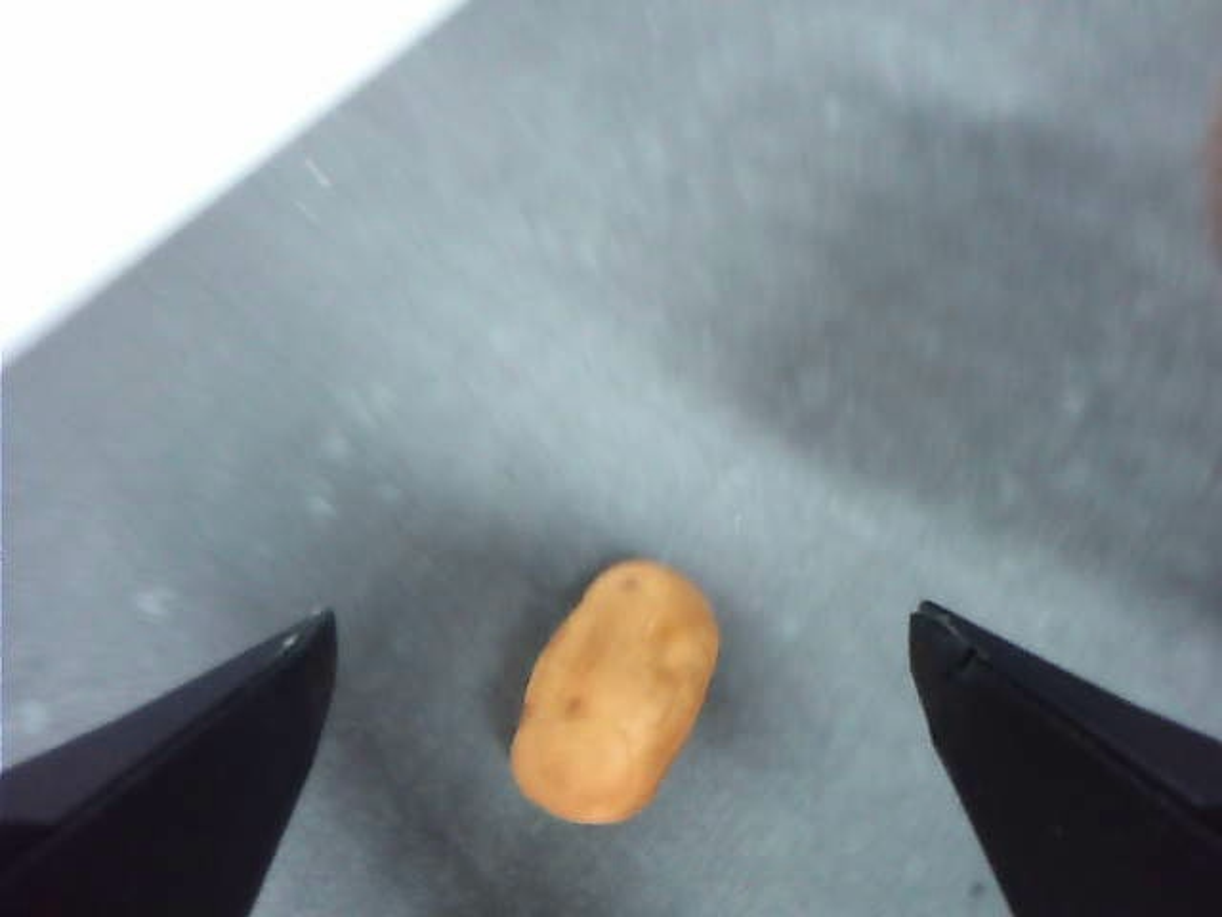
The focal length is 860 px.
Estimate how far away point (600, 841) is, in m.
0.318
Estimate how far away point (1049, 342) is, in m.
0.379
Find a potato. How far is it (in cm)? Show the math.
Pixel: (617, 686)
Opposite edges: (554, 814), (675, 571)
Size in the image = √((675 - 554)² + (814 - 571)²) = 271 px
Real size ≈ 9.3 cm
Depth = focal length · real size / size in the image = 860 · 9.3 / 271 = 29.5 cm
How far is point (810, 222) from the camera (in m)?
0.436
